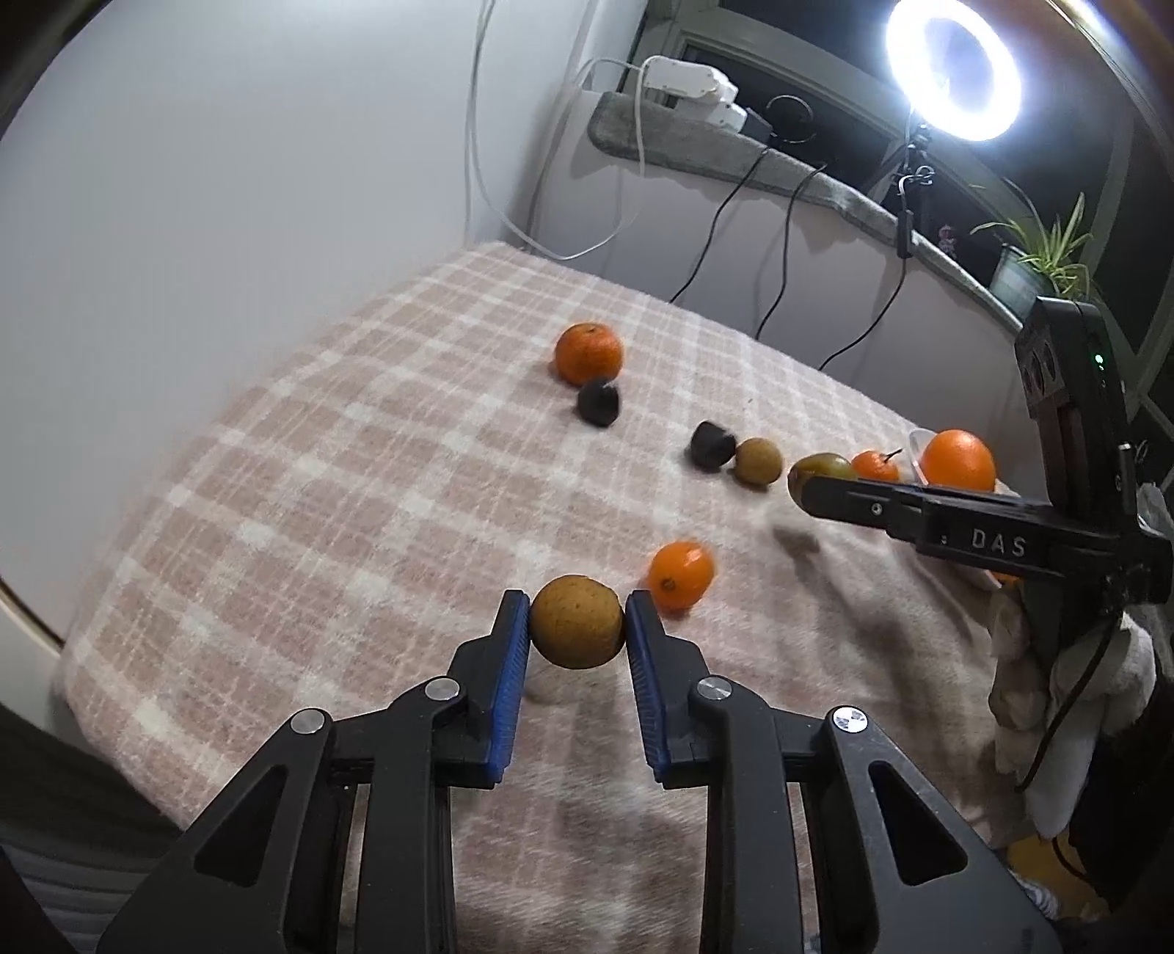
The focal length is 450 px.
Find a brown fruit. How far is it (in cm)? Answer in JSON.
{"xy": [577, 617], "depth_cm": 11.0}
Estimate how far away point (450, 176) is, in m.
0.290
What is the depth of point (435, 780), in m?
0.059
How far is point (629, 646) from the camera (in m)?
0.106
